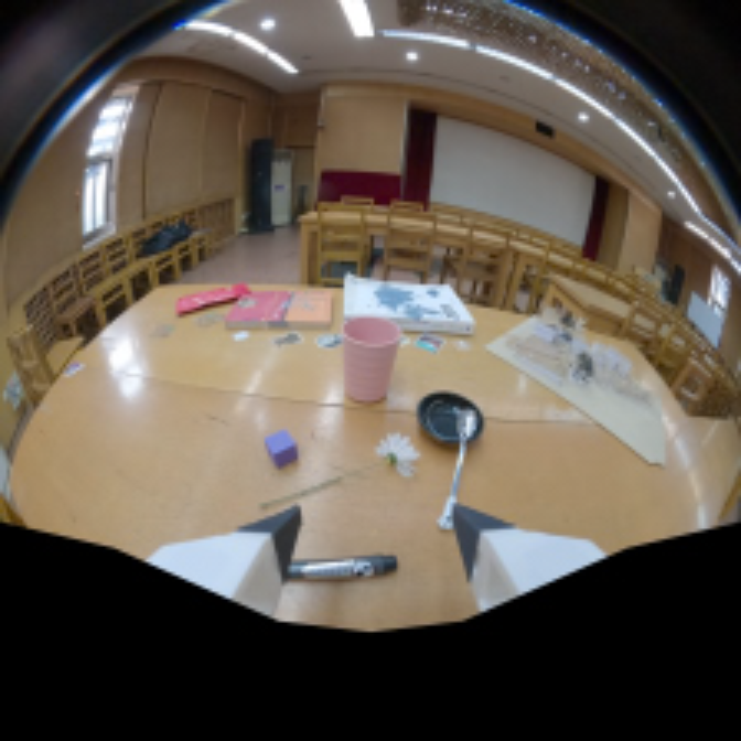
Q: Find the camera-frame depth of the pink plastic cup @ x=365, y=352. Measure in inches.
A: 14.2 inches
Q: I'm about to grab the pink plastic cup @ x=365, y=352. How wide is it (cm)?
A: 6.0 centimeters
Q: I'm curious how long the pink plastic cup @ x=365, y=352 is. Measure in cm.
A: 11.4 centimeters
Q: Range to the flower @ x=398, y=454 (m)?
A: 0.321 meters
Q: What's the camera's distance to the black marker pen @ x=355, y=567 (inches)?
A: 8.5 inches
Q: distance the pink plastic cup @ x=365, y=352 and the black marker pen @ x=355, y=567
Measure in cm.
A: 24.6 centimeters
